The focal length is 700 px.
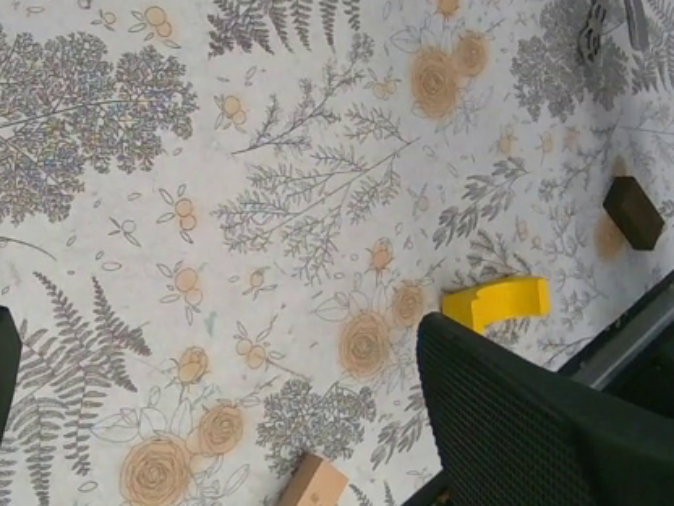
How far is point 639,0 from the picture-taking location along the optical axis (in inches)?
23.81

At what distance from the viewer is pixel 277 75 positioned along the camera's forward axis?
381 mm

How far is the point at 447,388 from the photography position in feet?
0.441

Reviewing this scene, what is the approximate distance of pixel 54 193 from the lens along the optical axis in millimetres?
303

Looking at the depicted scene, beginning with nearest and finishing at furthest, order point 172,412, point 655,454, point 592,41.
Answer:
point 655,454 → point 172,412 → point 592,41

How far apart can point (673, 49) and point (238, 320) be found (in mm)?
479

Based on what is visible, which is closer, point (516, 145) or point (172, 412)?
point (172, 412)

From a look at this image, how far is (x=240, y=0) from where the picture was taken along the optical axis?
0.363 m

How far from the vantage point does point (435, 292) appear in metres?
0.466

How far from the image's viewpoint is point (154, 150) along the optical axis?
1.098ft

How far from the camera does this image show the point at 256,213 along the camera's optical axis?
37.5 centimetres

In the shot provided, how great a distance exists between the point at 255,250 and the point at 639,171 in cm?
37.8

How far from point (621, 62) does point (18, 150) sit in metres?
0.483

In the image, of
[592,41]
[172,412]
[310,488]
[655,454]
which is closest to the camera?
[655,454]

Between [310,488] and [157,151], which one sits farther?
[310,488]

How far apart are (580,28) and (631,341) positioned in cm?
25.0

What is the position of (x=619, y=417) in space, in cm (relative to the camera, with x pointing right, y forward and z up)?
(3.5, 9.6, -2.1)

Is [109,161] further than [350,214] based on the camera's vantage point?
No

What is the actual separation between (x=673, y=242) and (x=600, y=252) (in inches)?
4.25

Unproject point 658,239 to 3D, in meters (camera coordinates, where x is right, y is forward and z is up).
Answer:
(0.254, 0.607, 0.012)

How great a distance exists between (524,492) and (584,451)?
0.019m

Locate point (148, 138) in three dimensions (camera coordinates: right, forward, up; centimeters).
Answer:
(-9.3, 33.3, 5.6)

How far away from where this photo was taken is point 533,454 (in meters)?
0.099
